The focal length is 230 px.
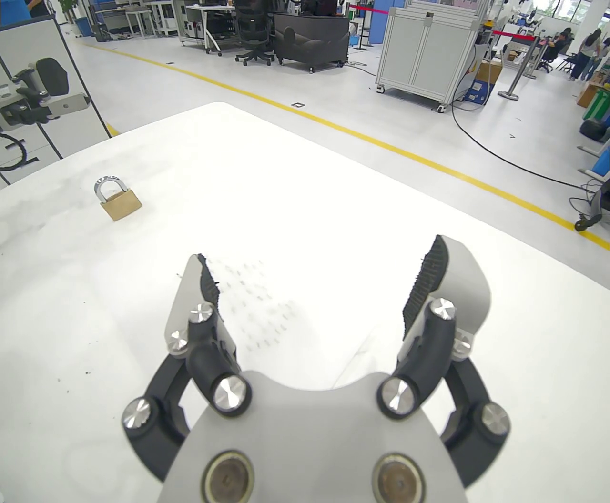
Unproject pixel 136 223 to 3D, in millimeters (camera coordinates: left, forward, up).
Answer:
(258, 331, 25)

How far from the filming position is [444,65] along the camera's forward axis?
7.646 feet

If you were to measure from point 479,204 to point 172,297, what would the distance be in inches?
73.20

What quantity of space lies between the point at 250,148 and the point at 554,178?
8.492 feet

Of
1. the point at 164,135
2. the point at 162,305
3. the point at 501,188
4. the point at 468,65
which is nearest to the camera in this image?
the point at 162,305

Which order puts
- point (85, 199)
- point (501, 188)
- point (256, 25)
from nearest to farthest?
1. point (85, 199)
2. point (501, 188)
3. point (256, 25)

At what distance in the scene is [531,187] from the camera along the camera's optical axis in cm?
167.2

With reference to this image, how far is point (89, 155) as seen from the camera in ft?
1.493

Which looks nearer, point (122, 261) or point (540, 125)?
point (122, 261)

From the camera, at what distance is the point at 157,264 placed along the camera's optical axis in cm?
28.3

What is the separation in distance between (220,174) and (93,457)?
394 millimetres

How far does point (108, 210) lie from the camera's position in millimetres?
320

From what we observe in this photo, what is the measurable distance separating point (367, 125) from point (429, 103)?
1.196 m

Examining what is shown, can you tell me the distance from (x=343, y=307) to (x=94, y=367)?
0.861 ft

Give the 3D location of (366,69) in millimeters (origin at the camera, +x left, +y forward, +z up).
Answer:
(-981, 3686, 2834)

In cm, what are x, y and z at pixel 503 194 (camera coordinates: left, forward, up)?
(-142.8, 160.1, 32.8)

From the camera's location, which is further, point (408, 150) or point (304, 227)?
point (408, 150)

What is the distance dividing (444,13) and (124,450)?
11.277 ft

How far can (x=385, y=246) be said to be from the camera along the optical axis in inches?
12.05

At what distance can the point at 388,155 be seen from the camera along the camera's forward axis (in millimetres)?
1876

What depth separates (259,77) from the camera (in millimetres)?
3174

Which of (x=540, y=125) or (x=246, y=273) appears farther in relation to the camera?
(x=540, y=125)

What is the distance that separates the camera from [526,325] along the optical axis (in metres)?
0.240
